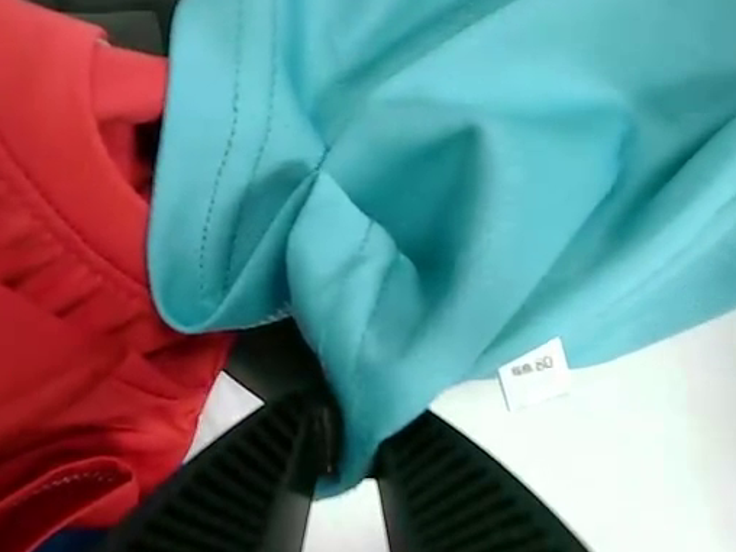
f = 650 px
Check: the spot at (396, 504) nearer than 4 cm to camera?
No.
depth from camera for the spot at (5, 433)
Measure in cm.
14.3 cm.
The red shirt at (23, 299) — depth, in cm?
12.4 cm.
